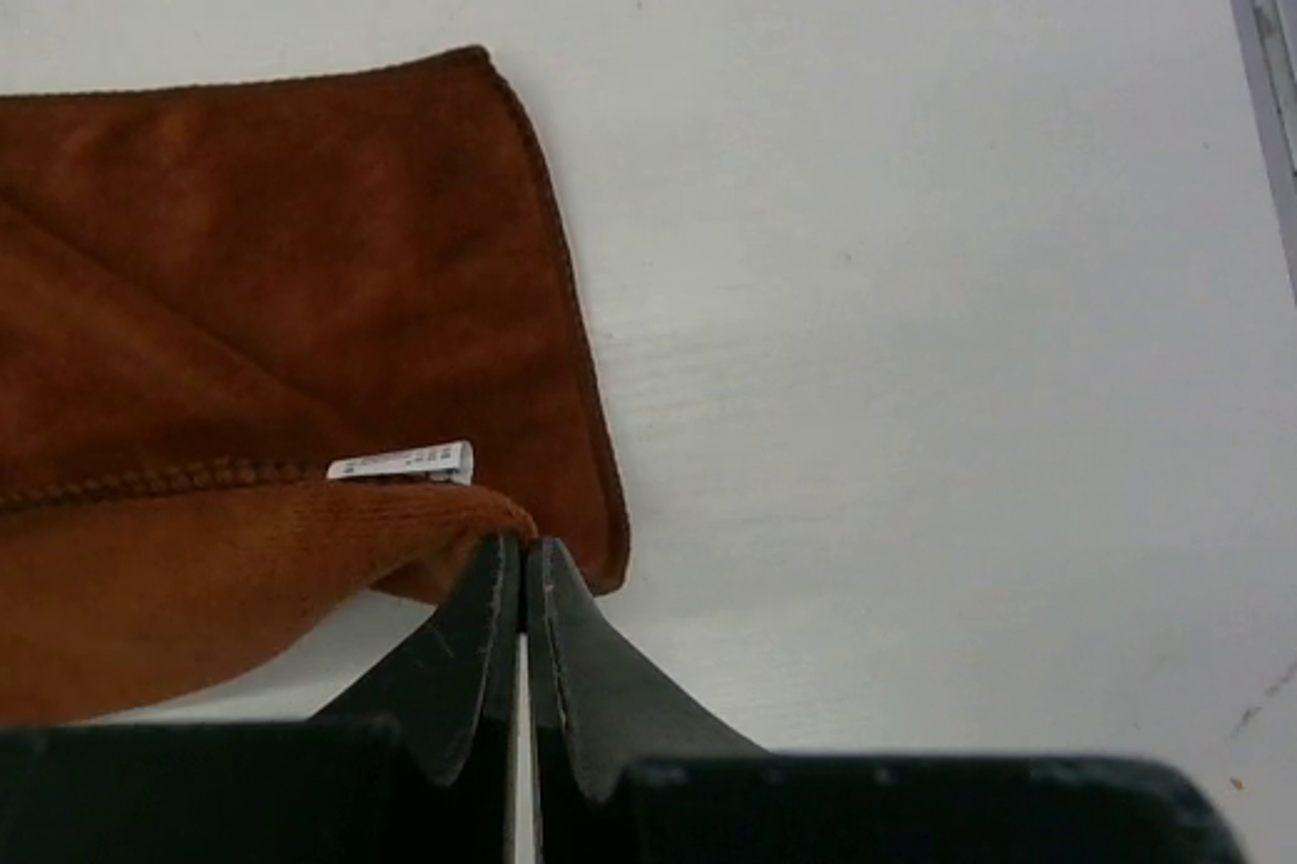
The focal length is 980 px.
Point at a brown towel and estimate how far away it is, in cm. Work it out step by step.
Location: (56, 352)
Edges: (134, 92), (174, 693)
Apparent size = √((174 - 134)² + (693 - 92)²) = 602 px
Actual size ≈ 17.3 cm
Distance from the camera = focal length · actual size / apparent size = 980 · 17.3 / 602 = 28.2 cm
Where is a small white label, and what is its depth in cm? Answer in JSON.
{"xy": [444, 464], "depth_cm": 25.8}
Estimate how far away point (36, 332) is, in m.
0.273
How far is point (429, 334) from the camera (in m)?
0.278
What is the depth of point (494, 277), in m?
0.279
